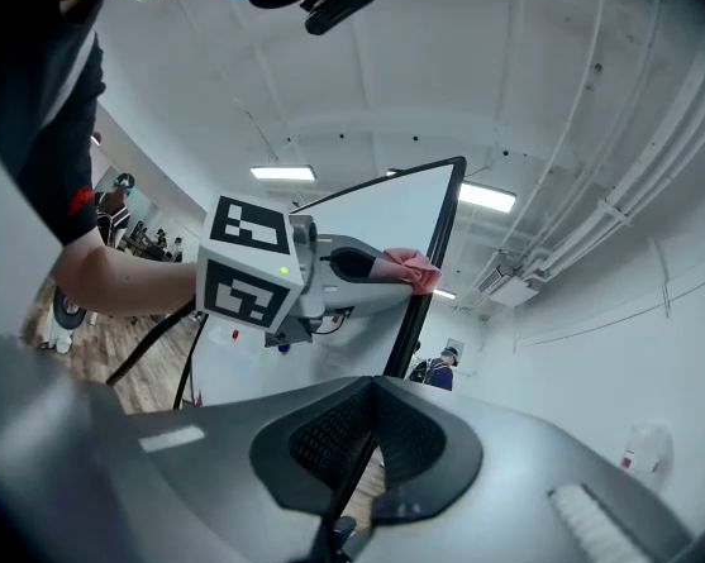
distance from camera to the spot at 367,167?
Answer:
10.0 feet.
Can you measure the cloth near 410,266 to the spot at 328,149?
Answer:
12.1 feet.
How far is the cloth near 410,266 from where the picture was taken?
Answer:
0.7 feet.
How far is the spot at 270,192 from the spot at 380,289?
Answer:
19.0 feet.
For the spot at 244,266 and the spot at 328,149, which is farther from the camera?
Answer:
The spot at 328,149.
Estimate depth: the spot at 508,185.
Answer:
6.6 feet.
